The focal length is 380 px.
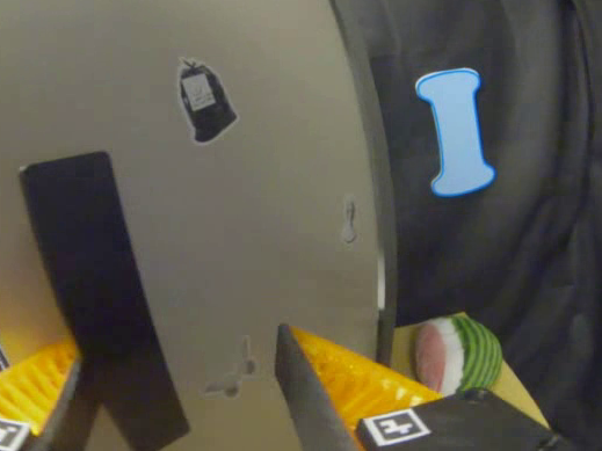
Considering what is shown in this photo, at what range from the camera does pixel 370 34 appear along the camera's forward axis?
0.684 meters

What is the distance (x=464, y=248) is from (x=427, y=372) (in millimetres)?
353

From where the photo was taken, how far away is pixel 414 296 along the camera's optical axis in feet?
2.880

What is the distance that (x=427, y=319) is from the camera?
2.946ft

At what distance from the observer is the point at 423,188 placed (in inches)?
30.81

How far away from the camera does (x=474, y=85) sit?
68.3cm

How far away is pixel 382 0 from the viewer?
2.139 ft

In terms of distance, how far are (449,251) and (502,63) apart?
1.558ft

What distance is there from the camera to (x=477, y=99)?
692 mm

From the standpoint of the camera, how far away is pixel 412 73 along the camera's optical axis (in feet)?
2.296

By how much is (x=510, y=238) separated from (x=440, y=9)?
1.887 feet

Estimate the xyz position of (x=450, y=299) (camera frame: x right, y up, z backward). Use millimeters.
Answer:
(373, -210, -866)

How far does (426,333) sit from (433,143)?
1.382 ft

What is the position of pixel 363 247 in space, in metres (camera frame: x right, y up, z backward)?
(0.057, -0.023, -0.340)

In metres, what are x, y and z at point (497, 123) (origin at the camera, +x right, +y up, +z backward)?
(0.429, 0.221, -0.702)

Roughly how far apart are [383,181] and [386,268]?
0.319ft

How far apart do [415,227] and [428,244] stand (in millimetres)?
54

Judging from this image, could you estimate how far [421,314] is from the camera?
35.19 inches
